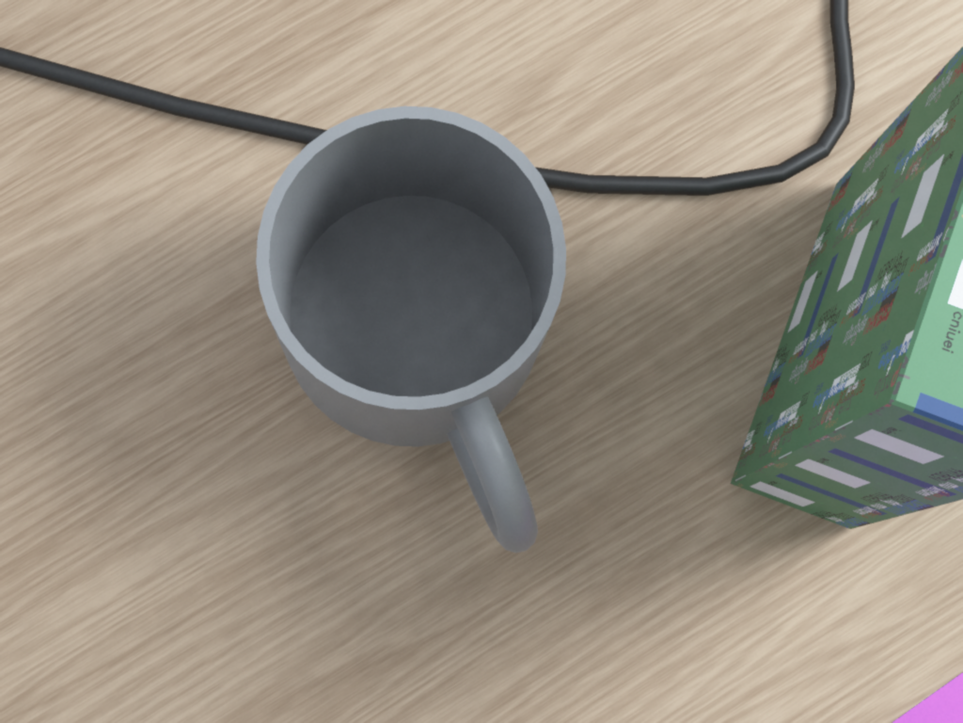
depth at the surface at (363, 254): 51 centimeters.
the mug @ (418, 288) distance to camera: 50 centimeters.
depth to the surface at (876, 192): 44 centimeters.
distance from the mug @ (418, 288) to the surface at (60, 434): 11 centimeters.
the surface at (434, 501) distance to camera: 50 centimeters.
